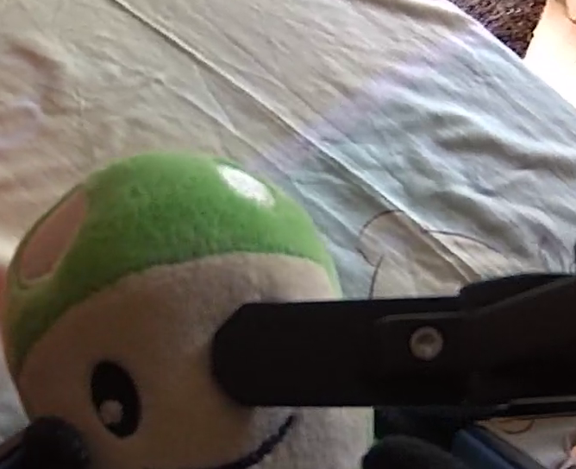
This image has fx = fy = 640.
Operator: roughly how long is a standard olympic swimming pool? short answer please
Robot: 50 metres
Operator: What's the additional depth of the pale yellow-green sheet near column 159, row 27 compared with the green plush toy near column 179, row 307? Roughly is fine.
Robot: About 23 centimetres further away.
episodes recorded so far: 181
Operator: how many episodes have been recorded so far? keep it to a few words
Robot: 181 episodes
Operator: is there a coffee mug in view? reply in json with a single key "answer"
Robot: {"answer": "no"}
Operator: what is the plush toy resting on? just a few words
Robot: a pale printed cloth
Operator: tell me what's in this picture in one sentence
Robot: a plush toy with a green, spotted top and a pale face lies on a light-coloured printed cloth, with a black gripper part in front of it.
